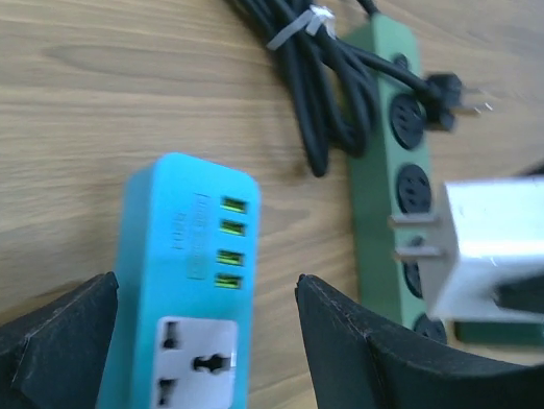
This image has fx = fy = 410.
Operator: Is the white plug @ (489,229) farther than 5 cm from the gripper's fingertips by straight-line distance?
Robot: Yes.
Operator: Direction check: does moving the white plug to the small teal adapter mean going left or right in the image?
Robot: Left.
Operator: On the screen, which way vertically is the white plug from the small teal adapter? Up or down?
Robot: Up.
